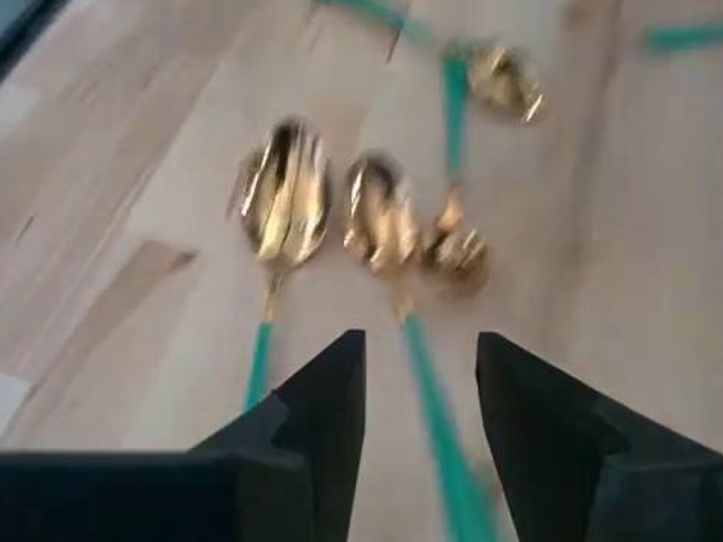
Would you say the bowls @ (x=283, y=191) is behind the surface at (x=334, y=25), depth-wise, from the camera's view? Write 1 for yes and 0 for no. 0
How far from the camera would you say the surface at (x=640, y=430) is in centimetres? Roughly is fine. About 6 centimeters
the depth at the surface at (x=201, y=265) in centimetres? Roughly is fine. About 23 centimeters
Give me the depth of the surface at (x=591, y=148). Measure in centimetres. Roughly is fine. About 27 centimeters
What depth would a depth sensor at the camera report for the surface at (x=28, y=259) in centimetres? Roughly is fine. About 22 centimeters
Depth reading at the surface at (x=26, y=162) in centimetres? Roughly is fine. About 24 centimeters
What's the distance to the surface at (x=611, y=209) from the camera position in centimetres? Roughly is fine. About 26 centimeters
